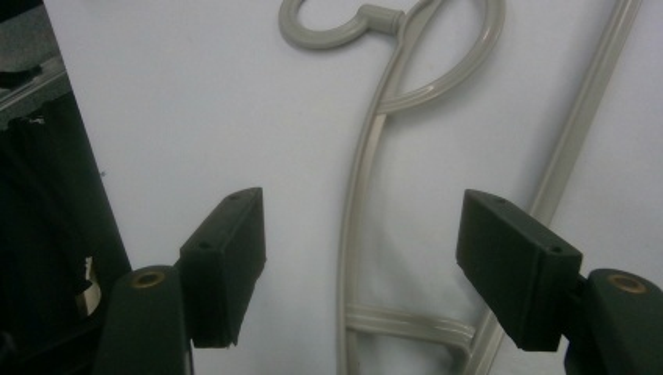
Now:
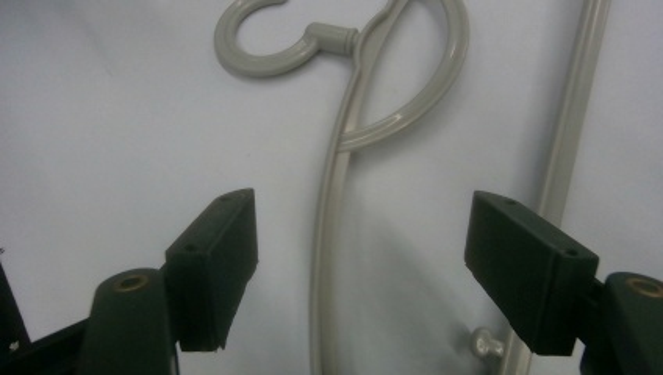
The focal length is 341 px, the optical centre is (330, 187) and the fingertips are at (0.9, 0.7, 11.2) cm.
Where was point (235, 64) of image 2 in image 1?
[294, 37]
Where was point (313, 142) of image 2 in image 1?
[355, 106]
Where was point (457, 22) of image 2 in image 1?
[494, 9]
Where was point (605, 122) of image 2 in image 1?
[621, 107]
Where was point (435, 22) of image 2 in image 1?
[475, 8]
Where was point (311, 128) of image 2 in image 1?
[355, 94]
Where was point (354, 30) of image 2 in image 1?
[400, 12]
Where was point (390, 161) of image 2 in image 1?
[420, 126]
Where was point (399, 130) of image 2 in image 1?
[431, 99]
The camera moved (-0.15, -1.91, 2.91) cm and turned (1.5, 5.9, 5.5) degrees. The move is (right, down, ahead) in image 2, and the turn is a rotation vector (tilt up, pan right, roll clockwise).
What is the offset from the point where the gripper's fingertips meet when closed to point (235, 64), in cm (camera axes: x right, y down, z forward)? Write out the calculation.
In image 1: (294, 37)
Lens distortion: small, but the parallax is too slight for a reliable depth
Depth by eye ≈ 17.9 cm
Right of the camera = (x − centre x) × depth ÷ focal length = (235 − 330) × 17.9 ÷ 341 = -5.0 cm
Down from the camera = (y − centre y) × depth ÷ focal length = (64 − 187) × 17.9 ÷ 341 = -6.5 cm
Offset = (right, down, depth) − fingertips = (-5.0, -6.5, 17.9) − (0.9, 0.7, 11.2) = (-5.9, -7.2, 6.7) cm
Would closing now pinch that exact spot? no
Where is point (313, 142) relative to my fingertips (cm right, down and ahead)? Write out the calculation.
In image 1: (355, 106)
Lens distortion: small
Corrected for the turn = (355, 106) rotated by (-1.5, -5.9, -5.5) degrees = (312, 115)
Parallax in y = 115 − 142 = -27 px
Pixels from centre = 115 − 187 = -72 px
Depth = (focal length × move down − pixels from centre × move ahead) ÷ parallax = (341 × (-1.91) − (-72) × 2.91) ÷ (-27) = (-651.31 − (-209.52)) ÷ (-27) = -441.79 ÷ (-27) = 16.4 cm
Right of the camera = (x − centre x) × depth ÷ focal length = (313 − 330) × 16.4 ÷ 341 = -0.8 cm
Down from the camera = (y − centre y) × depth ÷ focal length = (142 − 187) × 16.4 ÷ 341 = -2.2 cm
Offset = (right, down, depth) − fingertips = (-0.8, -2.2, 16.4) − (0.9, 0.7, 11.2) = (-1.7, -2.9, 5.2) cm
Would closing now pinch that exact spot? no
